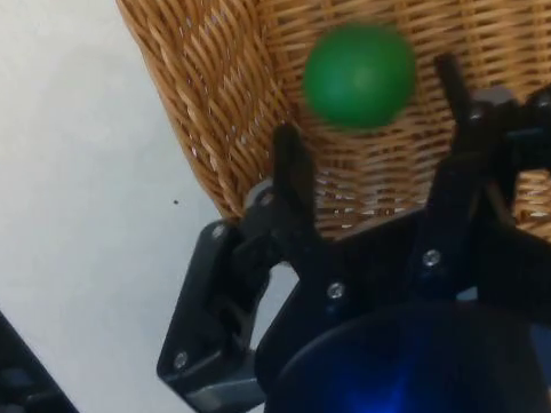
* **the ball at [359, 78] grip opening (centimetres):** 4.1
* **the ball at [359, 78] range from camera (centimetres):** 24.9
